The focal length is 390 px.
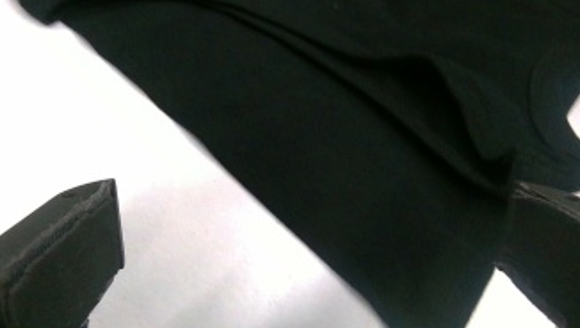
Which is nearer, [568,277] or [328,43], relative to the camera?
[568,277]

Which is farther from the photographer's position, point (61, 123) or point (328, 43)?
point (328, 43)

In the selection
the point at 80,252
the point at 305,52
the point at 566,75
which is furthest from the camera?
the point at 566,75

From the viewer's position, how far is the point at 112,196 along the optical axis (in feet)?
0.26

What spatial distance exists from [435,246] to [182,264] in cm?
9.5

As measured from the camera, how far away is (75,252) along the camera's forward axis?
0.220 feet

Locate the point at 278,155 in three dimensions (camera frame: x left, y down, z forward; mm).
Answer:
(5, -3, 164)

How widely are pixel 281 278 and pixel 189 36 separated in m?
0.13

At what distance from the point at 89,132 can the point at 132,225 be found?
0.154 ft

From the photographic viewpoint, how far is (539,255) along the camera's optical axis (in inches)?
3.11

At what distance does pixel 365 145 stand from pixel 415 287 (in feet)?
0.21

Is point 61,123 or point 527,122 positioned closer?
point 61,123

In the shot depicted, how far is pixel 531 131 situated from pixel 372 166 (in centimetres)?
9.2

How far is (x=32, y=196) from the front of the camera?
0.14m

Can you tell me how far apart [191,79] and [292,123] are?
0.05 m

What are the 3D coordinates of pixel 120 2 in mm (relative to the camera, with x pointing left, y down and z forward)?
(89, -84, 199)

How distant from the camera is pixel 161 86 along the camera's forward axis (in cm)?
17.4

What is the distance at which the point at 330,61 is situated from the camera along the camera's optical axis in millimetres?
200

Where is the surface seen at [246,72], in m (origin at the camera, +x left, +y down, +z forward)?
(0.021, -0.044, 0.187)

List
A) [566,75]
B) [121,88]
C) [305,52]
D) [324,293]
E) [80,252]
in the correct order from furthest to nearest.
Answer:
[566,75] → [305,52] → [121,88] → [324,293] → [80,252]

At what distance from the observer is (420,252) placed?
147 millimetres

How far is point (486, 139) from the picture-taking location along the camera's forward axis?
0.18 metres

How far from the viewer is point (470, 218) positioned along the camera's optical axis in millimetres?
160
